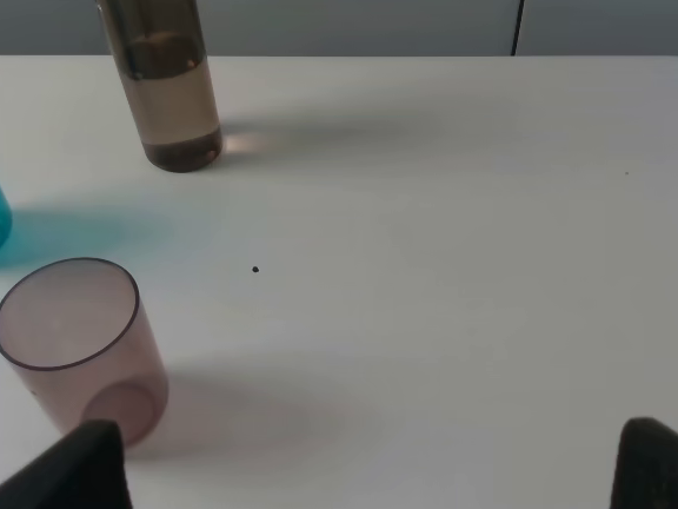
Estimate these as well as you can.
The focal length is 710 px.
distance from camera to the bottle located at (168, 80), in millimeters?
It's about 502 millimeters away.

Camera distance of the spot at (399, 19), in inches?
Maybe 29.9 inches.

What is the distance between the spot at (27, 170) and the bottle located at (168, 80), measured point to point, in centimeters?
Roughly 15.6 centimeters.

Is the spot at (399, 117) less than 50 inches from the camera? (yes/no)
Yes.

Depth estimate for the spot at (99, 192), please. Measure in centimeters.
That's 54.7 centimeters.

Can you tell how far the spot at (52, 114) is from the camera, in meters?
Roughly 0.627 meters from the viewpoint.

